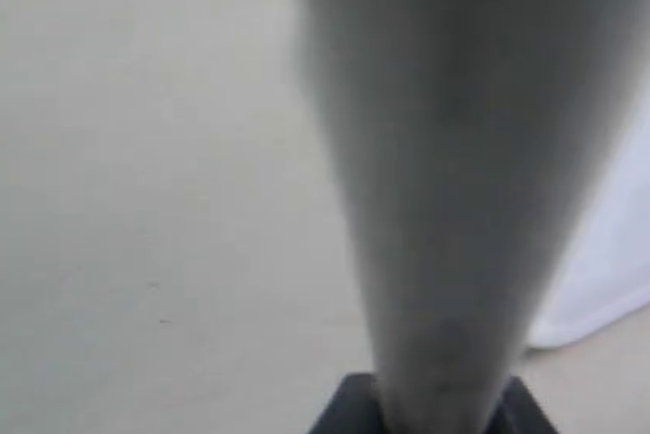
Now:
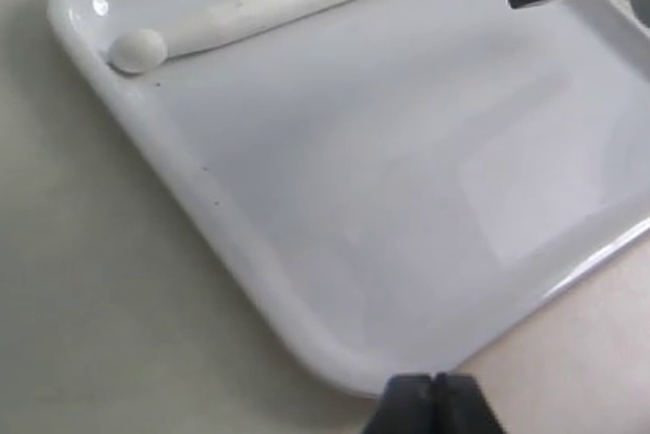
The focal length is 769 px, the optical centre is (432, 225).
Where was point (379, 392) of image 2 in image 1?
[536, 340]
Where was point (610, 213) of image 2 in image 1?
out of view
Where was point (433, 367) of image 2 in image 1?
[580, 326]
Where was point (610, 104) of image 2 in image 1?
out of view
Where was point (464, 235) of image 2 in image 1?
[627, 217]
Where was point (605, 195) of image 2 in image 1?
out of view
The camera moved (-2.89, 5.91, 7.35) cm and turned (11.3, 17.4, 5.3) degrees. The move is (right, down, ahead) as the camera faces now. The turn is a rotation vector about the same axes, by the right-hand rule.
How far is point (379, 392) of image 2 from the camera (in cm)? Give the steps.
Same point in image 1: (536, 340)
Lens distortion: small
Corrected for the turn = (536, 340) rotated by (-11.3, -17.4, -5.3) degrees = (318, 504)
Disparity in y = 504 - 392 = 112 px
Pixels from centre = 504 - 225 = 279 px
Depth = (focal length × move down - pixels from centre × move ahead) / disparity = (769 × 5.91 - 279 × 7.35) / 112 = (4544.79 - 2050.65) / 112 = 2494.14 / 112 = 22.3 cm
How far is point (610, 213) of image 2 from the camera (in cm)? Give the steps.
Same point in image 1: out of view, so can't triangulate
Depth ≈ 31.3 cm
